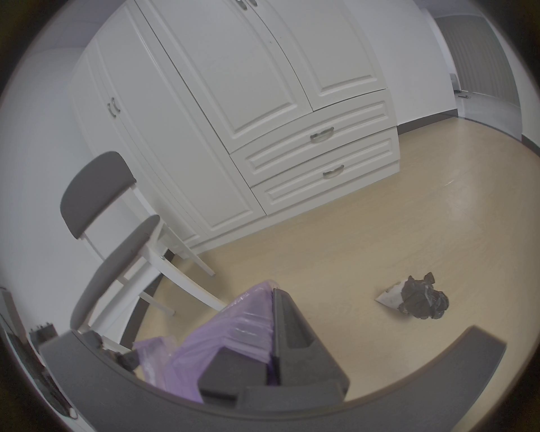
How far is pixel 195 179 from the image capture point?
2.164 ft

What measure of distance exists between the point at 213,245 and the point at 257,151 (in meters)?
0.668

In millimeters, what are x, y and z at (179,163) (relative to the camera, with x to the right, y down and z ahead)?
(-437, -254, 611)

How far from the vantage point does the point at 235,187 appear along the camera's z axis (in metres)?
0.690

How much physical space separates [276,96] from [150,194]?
0.825 m

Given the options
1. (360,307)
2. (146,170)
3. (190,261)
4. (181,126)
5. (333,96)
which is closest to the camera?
(360,307)

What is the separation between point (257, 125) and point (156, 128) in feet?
1.567

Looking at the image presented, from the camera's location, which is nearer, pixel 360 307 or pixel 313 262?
pixel 360 307

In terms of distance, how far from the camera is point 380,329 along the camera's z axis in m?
0.253

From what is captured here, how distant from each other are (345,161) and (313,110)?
27.1 centimetres

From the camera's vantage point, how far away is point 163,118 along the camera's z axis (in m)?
0.485

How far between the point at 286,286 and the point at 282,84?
76.4 centimetres

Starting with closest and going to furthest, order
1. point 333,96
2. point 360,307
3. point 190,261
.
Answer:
1. point 360,307
2. point 333,96
3. point 190,261

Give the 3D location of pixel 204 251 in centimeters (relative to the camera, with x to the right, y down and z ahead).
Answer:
(-46.1, 24.2, 95.9)

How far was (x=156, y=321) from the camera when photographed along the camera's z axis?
61.0 centimetres

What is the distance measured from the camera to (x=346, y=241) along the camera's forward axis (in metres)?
0.518

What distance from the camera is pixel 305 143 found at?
571 millimetres

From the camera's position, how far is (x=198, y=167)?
0.626 meters

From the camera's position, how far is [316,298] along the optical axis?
1.348ft

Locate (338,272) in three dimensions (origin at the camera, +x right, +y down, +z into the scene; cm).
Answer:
(22.8, 18.6, 44.2)

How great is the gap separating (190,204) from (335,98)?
0.859 meters

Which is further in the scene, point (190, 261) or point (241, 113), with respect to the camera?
point (190, 261)
